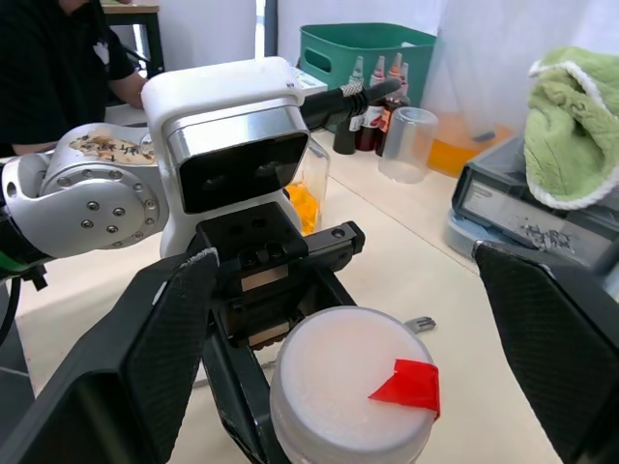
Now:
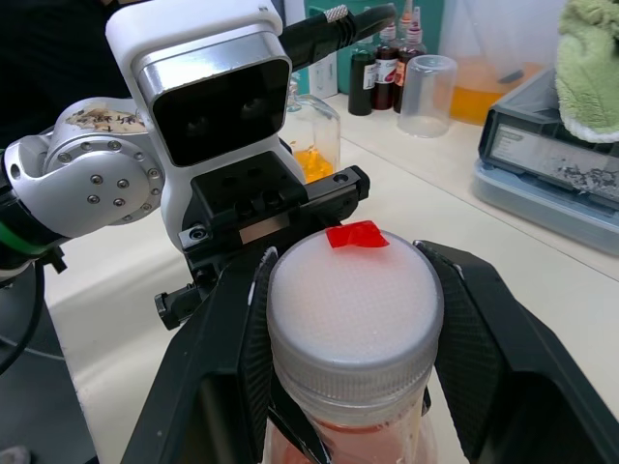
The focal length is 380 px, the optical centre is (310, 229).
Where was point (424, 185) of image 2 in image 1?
[399, 228]
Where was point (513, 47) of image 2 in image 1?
[487, 111]
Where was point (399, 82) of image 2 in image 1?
[383, 128]
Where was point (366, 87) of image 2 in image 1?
[351, 129]
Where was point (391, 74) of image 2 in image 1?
[376, 120]
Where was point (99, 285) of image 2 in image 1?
[71, 298]
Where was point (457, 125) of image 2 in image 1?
[433, 174]
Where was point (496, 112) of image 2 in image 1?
[471, 169]
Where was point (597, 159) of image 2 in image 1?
[555, 222]
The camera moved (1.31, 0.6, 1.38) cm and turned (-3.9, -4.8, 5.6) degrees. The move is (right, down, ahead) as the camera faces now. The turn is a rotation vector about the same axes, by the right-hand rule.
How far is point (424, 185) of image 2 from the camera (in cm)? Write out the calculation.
Same point in image 1: (399, 228)
Lens distortion: small
With the camera's turn undone = (399, 228) rotated by (3.9, 4.8, -5.6) degrees = (432, 191)
Parallax in x = 432 - 424 = 8 px, too small to triangulate
Depth ≈ 43.7 cm
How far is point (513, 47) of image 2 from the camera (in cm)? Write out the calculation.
Same point in image 1: (487, 111)
Lens distortion: small
With the camera's turn undone = (487, 111) rotated by (3.9, 4.8, -5.6) degrees = (518, 56)
Parallax in y = 56 - 47 = 9 px, too small to triangulate
Depth ≈ 46.7 cm
